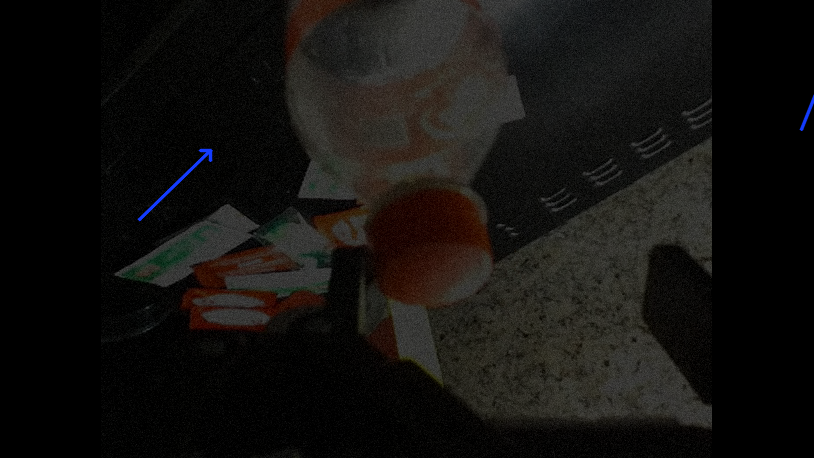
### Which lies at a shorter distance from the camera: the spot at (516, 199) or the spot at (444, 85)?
The spot at (444, 85) sits closer.

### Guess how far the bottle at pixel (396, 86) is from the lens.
The bottle at pixel (396, 86) sits about 170 mm away.

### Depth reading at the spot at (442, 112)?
I'd estimate 170 mm.

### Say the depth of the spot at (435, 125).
The spot at (435, 125) sits about 169 mm away.

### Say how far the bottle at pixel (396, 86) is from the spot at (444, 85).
Approximately 13 mm.

